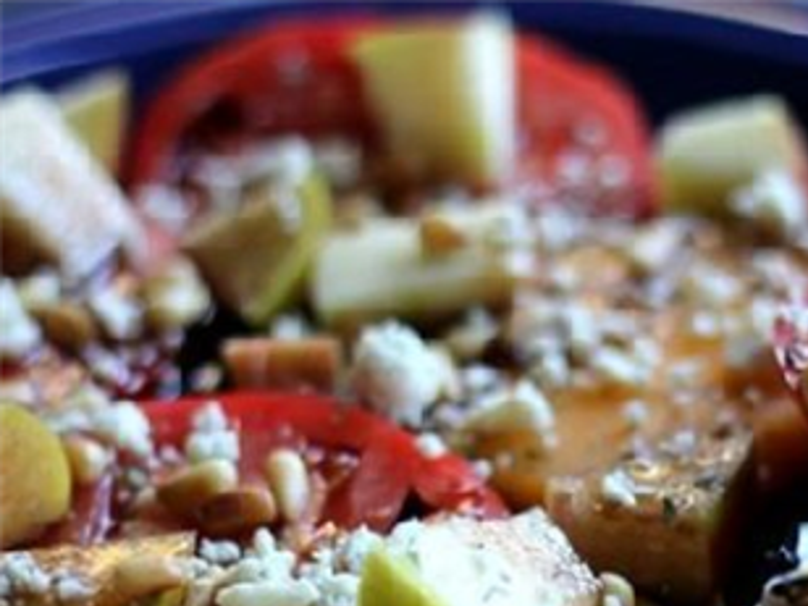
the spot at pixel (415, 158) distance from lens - 47 cm
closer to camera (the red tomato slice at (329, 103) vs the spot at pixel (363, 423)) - the spot at pixel (363, 423)
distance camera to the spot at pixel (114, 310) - 43 cm
